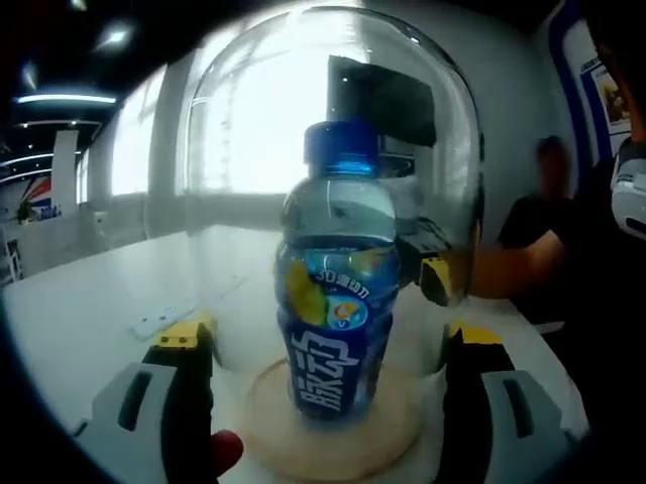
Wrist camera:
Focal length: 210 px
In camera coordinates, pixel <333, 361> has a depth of 9.5 centimeters.
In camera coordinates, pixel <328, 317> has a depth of 8.6 centimeters.
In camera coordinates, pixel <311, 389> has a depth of 10.3 centimeters.
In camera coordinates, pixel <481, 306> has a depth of 30.4 centimeters.
